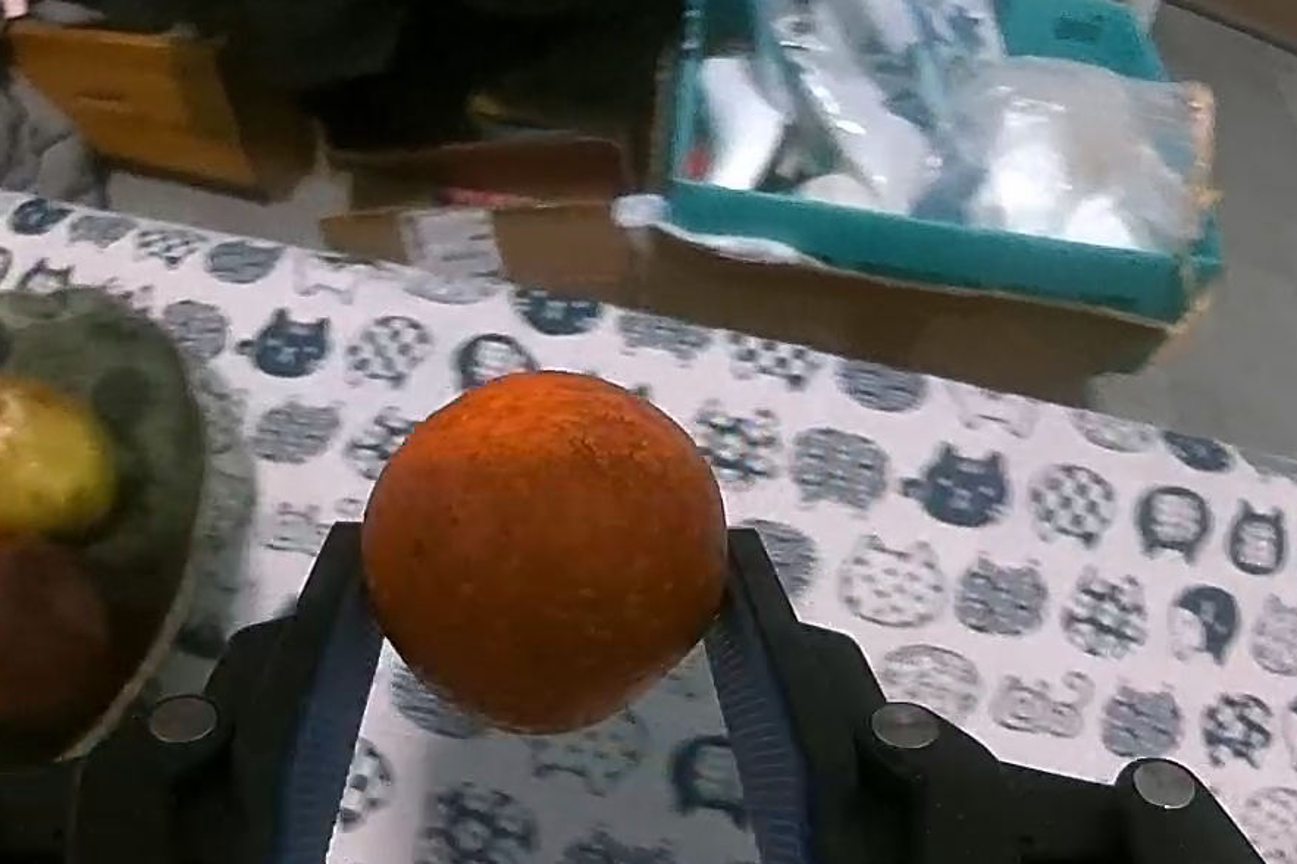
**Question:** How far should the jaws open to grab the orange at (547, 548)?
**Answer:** Best guess: 0.045 m.

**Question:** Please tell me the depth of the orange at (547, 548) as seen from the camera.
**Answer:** The orange at (547, 548) sits about 0.099 m away.

